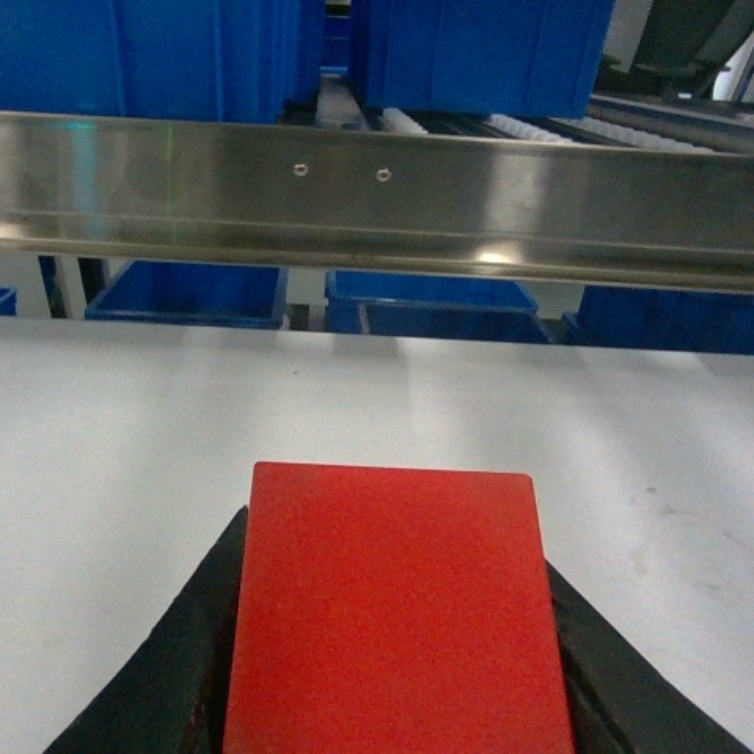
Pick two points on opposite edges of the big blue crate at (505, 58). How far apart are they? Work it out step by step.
Physical size: about 33.0 cm
Endpoints: (352, 58), (599, 58)
Size in the image = 599 - 352 = 247 px
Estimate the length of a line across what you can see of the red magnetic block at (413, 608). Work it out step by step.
Physical size: about 3.5 cm
Endpoints: (239, 608), (550, 608)
Size in the image = 550 - 239 = 311 px
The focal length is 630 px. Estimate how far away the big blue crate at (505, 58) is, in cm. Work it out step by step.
Depth = focal length * physical size / size in the image = 630 * 33.0 / 247 = 84.2 cm
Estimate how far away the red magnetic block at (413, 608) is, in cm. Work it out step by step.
Depth = focal length * physical size / size in the image = 630 * 3.5 / 311 = 7.1 cm
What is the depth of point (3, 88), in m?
0.413
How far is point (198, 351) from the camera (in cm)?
53.3
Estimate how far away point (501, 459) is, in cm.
44.3
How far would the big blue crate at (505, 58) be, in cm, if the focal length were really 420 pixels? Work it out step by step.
Depth = focal length * physical size / size in the image = 420 * 33.0 / 247 = 56.1 cm
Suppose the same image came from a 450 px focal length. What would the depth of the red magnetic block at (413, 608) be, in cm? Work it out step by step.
Depth = focal length * physical size / size in the image = 450 * 3.5 / 311 = 5.1 cm
